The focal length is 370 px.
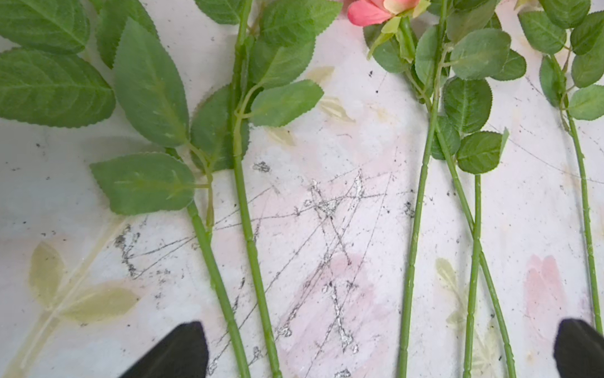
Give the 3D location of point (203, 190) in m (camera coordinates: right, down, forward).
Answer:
(-0.053, -0.001, 0.231)

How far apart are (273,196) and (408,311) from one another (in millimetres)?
117

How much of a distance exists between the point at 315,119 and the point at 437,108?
107 mm

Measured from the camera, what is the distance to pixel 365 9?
0.247 metres

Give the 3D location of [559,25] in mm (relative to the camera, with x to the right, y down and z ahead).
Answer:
(247, -146, 304)

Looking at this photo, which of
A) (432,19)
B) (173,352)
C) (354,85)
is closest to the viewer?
(173,352)

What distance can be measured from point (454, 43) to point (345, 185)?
4.95 inches

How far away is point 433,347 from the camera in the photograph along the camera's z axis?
10.50 inches

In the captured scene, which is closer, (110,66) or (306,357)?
(110,66)

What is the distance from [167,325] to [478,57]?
246 mm

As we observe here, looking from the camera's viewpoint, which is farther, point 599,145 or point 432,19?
point 599,145

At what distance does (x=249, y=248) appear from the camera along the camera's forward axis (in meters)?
0.231

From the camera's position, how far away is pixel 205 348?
0.365ft

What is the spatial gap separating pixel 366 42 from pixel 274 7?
0.076m

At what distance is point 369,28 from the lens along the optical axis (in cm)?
27.0

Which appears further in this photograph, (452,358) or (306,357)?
(452,358)

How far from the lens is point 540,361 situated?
29.6cm

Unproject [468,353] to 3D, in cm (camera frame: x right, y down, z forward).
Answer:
(12.1, 11.0, 26.8)

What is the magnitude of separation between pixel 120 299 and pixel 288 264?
8.4 centimetres

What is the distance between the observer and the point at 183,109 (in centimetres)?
22.2

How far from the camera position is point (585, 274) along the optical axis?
1.062ft

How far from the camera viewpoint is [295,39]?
0.228 metres

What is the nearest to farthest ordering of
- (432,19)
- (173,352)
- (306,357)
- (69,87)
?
(173,352) < (69,87) < (306,357) < (432,19)
